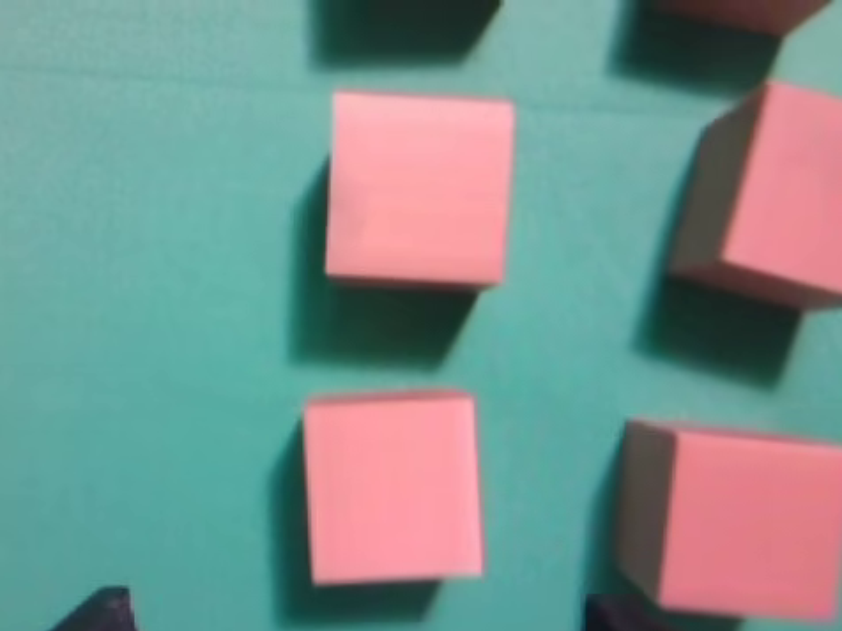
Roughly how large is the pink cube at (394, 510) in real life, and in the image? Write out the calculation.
Real span ~ 3.2 cm
Opposite edges: (387, 395), (399, 580)
Span in pixels = sqrt((399 - 387)**2 + (580 - 395)**2) = 185 px
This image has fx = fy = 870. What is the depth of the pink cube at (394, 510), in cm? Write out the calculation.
Distance from the camera = focal length * real span / span in pixels = 870 * 3.2 / 185 = 15.0 cm
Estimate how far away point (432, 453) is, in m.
0.146
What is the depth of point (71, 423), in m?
0.176
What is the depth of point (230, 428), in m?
0.176
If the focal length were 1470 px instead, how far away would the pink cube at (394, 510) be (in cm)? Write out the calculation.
Distance from the camera = focal length * real span / span in pixels = 1470 * 3.2 / 185 = 25.4 cm
